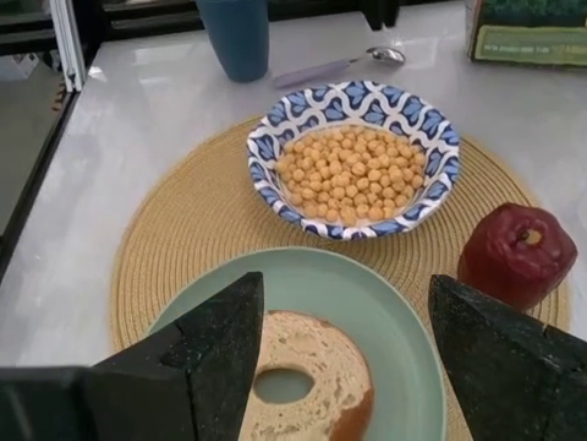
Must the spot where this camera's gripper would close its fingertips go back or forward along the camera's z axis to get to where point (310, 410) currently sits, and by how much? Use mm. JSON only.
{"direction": "forward", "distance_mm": 118}

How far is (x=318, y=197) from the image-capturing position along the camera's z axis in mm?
346

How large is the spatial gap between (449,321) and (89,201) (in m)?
0.39

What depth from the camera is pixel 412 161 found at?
35.2 cm

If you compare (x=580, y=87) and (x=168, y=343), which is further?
(x=580, y=87)

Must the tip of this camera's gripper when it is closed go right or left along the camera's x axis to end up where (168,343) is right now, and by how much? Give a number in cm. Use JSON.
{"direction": "left", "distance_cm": 3.7}

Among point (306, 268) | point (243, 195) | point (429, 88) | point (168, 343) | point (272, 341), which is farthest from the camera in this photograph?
point (429, 88)

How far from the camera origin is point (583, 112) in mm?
388

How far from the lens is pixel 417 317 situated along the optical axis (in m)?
0.26

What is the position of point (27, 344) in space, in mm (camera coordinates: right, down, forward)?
(-203, 95, 311)

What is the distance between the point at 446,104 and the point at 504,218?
8.90 inches

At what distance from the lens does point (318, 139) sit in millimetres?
385

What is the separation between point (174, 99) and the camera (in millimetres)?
479

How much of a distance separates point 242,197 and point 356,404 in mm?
210

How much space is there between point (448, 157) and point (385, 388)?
0.18 meters

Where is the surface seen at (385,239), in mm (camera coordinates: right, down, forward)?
(77, 16, 326)

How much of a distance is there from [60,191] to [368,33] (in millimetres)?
412

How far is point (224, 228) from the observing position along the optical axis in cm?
35.1

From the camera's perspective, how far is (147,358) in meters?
0.06

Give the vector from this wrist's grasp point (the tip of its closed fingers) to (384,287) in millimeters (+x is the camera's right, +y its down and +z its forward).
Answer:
(48, 27, 166)

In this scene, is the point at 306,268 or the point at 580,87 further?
the point at 580,87

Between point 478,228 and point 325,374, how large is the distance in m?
0.13

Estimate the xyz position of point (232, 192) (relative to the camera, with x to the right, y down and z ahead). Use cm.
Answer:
(-5.6, -2.6, 37.5)

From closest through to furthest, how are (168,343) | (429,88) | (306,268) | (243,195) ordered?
(168,343) → (306,268) → (243,195) → (429,88)

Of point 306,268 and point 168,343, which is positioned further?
point 306,268

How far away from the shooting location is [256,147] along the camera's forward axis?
34.7 centimetres

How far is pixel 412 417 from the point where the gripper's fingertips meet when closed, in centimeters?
16.7
